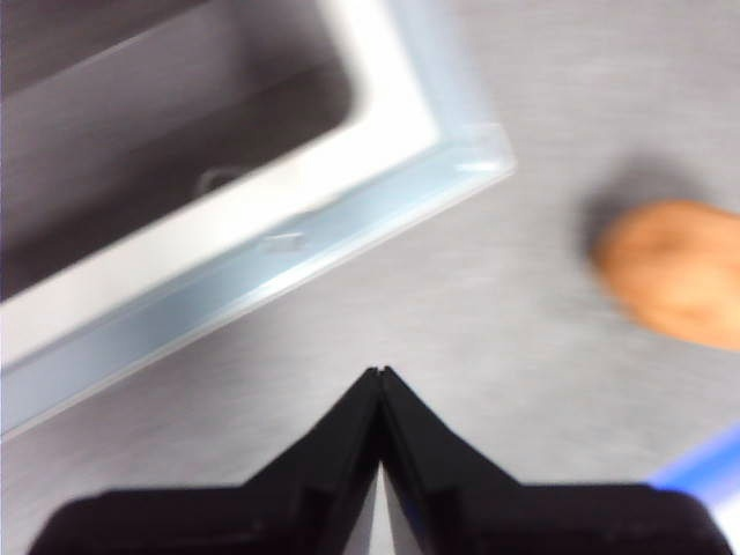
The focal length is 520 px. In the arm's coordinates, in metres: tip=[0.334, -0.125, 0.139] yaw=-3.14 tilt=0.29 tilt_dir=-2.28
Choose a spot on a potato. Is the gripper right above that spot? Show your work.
Potato: pixel (675, 285)
Spot straight below the gripper: (328, 301)
Gap right in the picture ~ 0.156 m
Gap up in the picture ~ 0.009 m
Picture right, in the arm's axes = (cos(yaw), sin(yaw)) = (cos(-3.14), sin(-3.14)) = (-1.000, -0.002)
Picture up, in the arm's axes = (-sin(yaw), cos(yaw)) = (0.002, -1.000)
Move = gap right * picture right + gap up * picture up = 0.156 * (-1.000, -0.002) + 0.009 * (0.002, -1.000) = (-0.156, -0.009) m
New position = tip + move = (0.334, -0.125) + (-0.156, -0.009) = (0.178, -0.134) m
Distance to move = sqrt((-0.156)**2 + (-0.009)**2) = 0.156 m
Lined up (within 0.02 m)? 0.156 >= 0.02, so no
